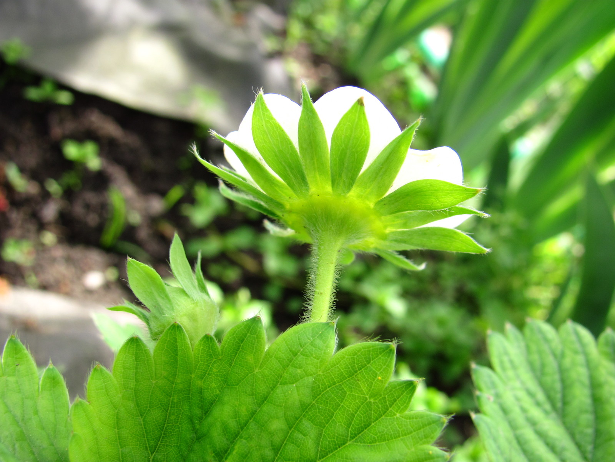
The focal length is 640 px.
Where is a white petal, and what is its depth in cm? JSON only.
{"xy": [373, 113], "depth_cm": 5.7}
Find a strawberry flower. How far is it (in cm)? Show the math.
Position in the image: (344, 181)
Edges: (214, 132), (487, 251)
Apparent size = sqrt((487 - 214)^2 + (251 - 132)^2) = 298 px
Physical size ≈ 2.8 cm
Depth = focal length * physical size / apparent size = 640 * 2.8 / 298 = 6.0 cm
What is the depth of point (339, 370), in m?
0.056
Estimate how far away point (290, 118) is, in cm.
6.0
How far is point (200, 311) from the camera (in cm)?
6.1
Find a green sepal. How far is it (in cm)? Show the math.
Position in the image: (424, 197)
Edges: (374, 205), (482, 189)
Apparent size = sqrt((482 - 374)^2 + (205 - 189)^2) = 109 px
Physical size ≈ 1.0 cm
Depth = focal length * physical size / apparent size = 640 * 1.0 / 109 = 5.9 cm
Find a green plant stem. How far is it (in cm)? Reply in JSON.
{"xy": [324, 276], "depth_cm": 6.2}
